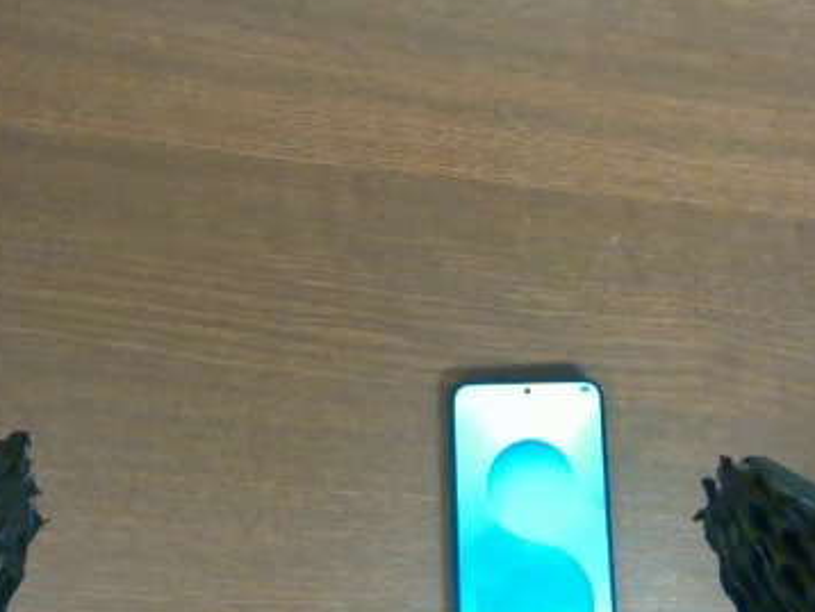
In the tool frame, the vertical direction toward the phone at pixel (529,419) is down.
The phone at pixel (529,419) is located 28 centimetres from the end effector's fingertips.
